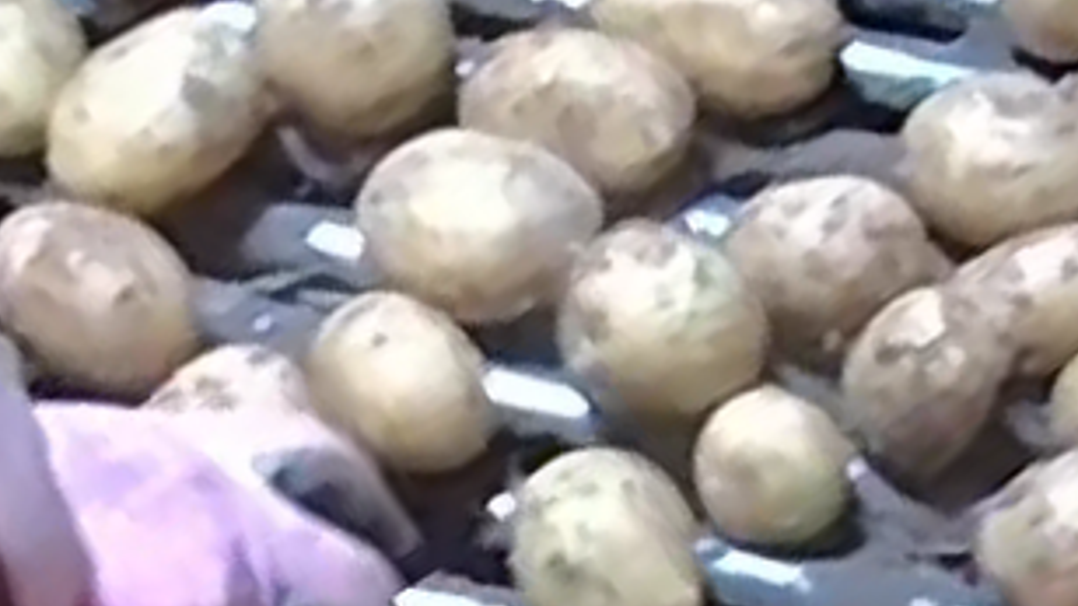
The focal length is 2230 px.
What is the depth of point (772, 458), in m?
0.535
